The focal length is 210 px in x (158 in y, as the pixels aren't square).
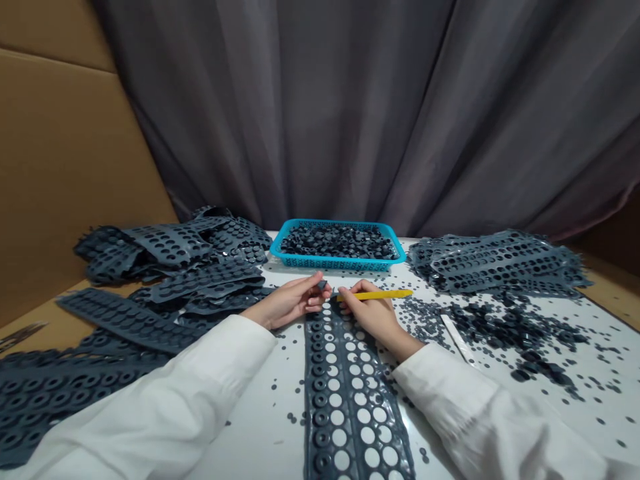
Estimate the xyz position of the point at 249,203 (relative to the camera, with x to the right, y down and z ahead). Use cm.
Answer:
(-19.1, -13.3, 56.4)

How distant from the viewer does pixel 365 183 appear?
1.576 ft

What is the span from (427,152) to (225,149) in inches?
16.74

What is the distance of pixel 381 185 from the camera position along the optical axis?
1.578 ft

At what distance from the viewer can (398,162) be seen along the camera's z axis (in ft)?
1.401

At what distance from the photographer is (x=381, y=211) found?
53.7cm

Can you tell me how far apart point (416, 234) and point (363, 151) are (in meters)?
0.343

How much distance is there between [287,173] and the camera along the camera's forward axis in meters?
0.502

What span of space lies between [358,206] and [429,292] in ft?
0.976

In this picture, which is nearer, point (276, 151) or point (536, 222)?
point (276, 151)

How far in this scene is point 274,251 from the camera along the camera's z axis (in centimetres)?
43.7

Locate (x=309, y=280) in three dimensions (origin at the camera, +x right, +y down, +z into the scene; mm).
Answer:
(-14, 74, 292)

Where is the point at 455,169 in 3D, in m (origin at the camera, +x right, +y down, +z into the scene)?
(0.302, -0.208, 0.453)

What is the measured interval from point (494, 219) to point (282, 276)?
1.925 feet

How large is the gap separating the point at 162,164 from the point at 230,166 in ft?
0.536

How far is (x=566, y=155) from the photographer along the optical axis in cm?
41.5

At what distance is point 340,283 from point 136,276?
0.385 meters

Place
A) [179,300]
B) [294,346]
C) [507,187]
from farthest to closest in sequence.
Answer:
1. [507,187]
2. [179,300]
3. [294,346]

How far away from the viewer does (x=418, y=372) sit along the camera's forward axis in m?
0.233

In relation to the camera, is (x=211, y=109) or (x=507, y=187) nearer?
(x=211, y=109)

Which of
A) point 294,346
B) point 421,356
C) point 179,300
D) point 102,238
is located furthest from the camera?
point 102,238

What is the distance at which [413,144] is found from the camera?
392mm

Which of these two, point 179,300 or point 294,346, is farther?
point 179,300
